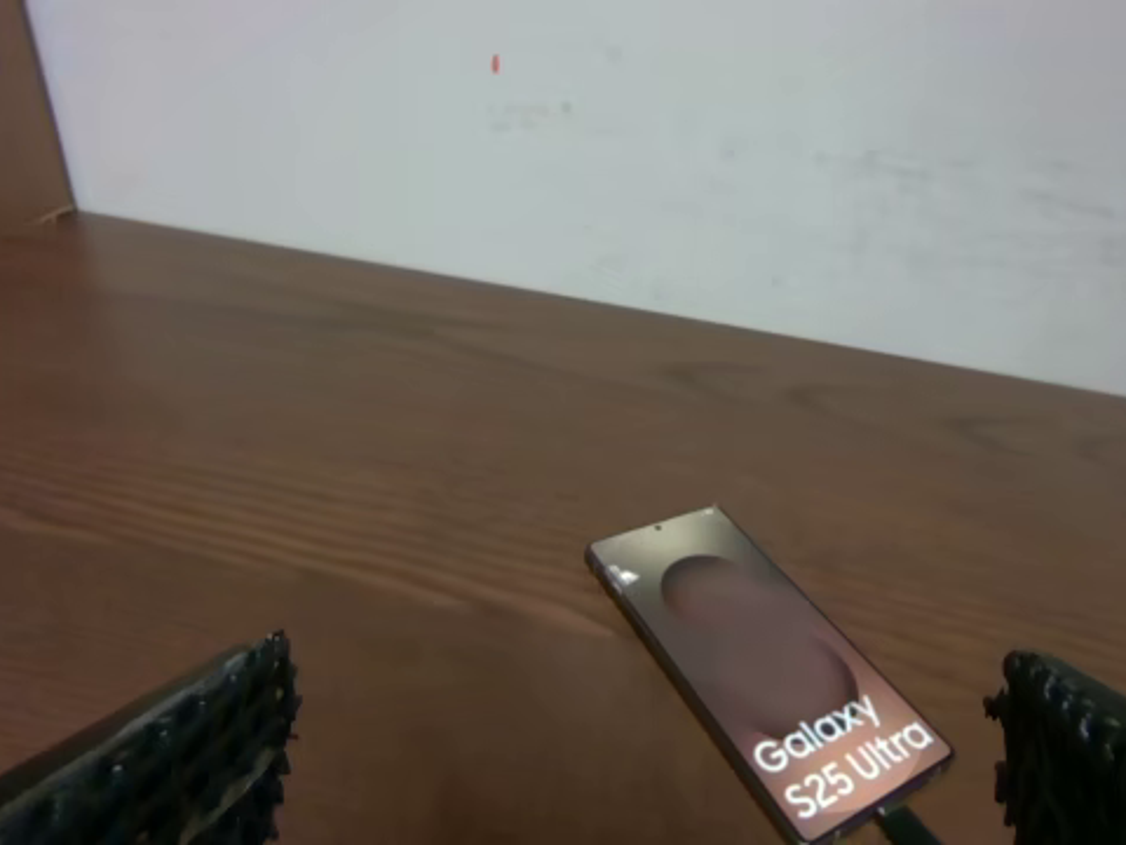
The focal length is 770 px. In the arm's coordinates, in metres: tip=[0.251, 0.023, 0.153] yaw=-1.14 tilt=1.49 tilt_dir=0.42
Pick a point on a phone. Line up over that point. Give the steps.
Phone: pixel (829, 742)
Going straight down, the gripper lands: below the image
Gap right in the image ≈ 0.086 m
Gap up in the image ≈ 0.119 m
Image right, in the arm's axes = (cos(yaw), sin(yaw)) = (cos(-1.14), sin(-1.14)) = (0.418, -0.909)
Image up, in the arm's axes = (-sin(yaw), cos(yaw)) = (0.909, 0.418)
Move = gap right * image right + gap up * image up = 0.086 * (0.418, -0.909) + 0.119 * (0.909, 0.418) = (0.144, -0.028) m
Target = tip + move = (0.251, 0.023) + (0.144, -0.028) = (0.395, -0.005) m
Length of the move = sqrt(0.144^2 + (-0.028)^2) = 0.147 m
Lined up before the move (within 0.02 m)? 0.147 >= 0.02, so no
